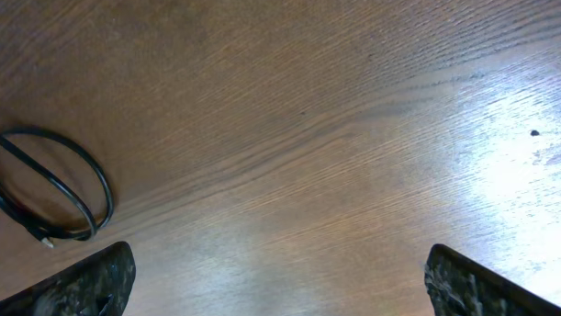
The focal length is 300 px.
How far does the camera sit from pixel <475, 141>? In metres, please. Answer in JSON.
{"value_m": 0.227}

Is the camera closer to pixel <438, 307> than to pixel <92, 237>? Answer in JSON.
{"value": true}

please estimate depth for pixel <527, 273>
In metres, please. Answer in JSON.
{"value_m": 0.281}

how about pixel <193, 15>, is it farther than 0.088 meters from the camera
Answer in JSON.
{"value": true}

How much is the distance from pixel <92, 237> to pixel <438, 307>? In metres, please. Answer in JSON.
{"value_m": 0.351}

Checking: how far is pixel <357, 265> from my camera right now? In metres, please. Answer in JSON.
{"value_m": 0.302}

